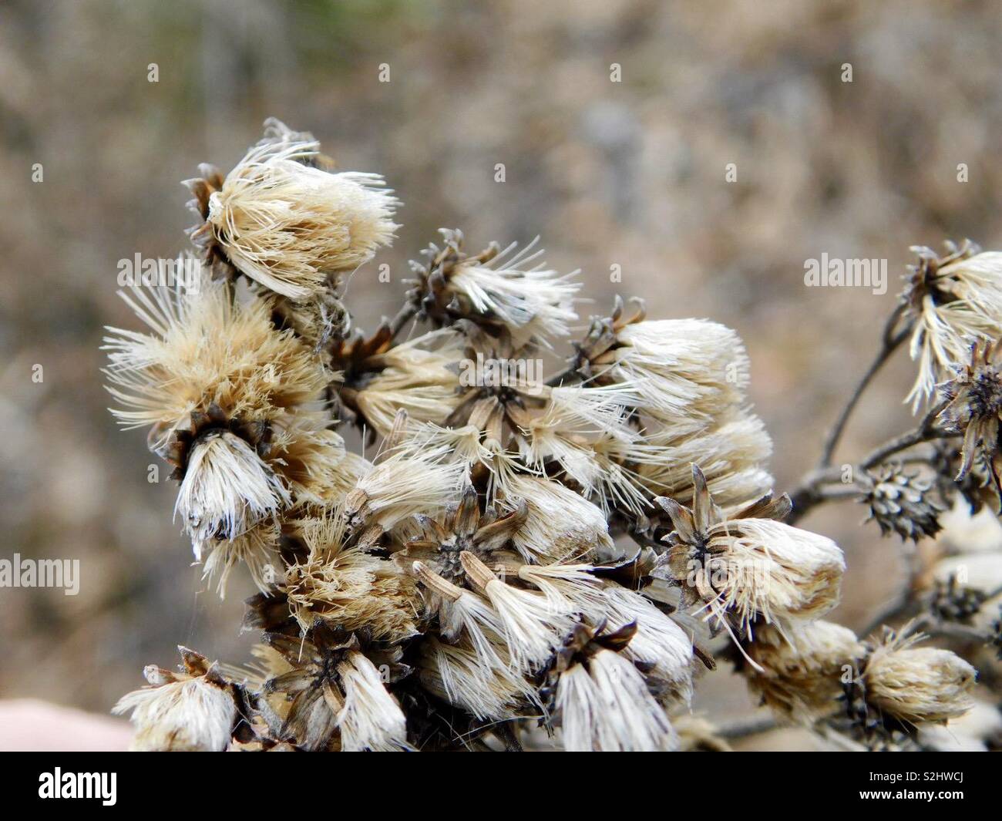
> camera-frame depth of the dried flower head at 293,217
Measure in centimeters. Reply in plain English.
About 8.9 centimetres from the camera.
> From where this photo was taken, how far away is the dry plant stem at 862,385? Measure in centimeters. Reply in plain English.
That's 10.6 centimetres.
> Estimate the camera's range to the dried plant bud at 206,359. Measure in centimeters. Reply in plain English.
Maybe 8.8 centimetres.
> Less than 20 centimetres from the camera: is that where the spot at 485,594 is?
Yes
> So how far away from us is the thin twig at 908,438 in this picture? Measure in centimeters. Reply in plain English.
The depth is 9.6 centimetres.
